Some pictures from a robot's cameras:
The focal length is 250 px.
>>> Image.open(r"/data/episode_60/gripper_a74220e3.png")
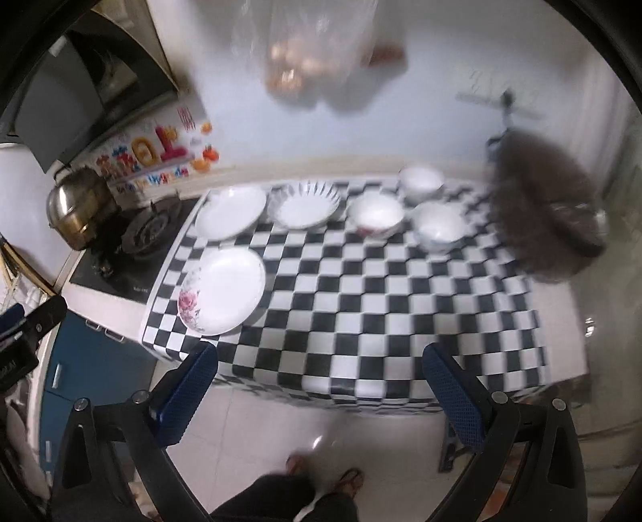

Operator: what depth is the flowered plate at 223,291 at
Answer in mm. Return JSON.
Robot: {"answer_mm": 489}
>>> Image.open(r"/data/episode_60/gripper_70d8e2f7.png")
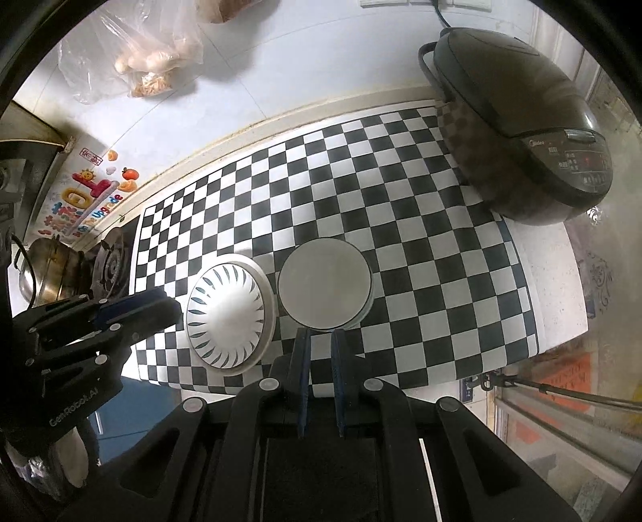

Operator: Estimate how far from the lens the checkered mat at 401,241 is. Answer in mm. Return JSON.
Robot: {"answer_mm": 363}
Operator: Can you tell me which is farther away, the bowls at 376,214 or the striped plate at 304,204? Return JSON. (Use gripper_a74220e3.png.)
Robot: {"answer": "striped plate"}
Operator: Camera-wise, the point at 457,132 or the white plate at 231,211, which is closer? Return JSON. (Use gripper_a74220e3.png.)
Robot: {"answer": "point at 457,132"}
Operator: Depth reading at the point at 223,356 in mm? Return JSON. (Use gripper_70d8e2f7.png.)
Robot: {"answer_mm": 373}
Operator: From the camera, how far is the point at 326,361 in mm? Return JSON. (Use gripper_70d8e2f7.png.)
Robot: {"answer_mm": 351}
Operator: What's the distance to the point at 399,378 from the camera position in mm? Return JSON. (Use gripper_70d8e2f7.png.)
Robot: {"answer_mm": 314}
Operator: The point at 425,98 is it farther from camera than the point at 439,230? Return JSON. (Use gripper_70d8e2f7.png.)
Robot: {"answer": true}
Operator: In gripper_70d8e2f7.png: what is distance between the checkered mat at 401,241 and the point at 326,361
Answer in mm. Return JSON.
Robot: {"answer_mm": 213}
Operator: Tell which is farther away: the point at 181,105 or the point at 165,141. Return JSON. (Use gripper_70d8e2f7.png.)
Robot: {"answer": "point at 165,141"}
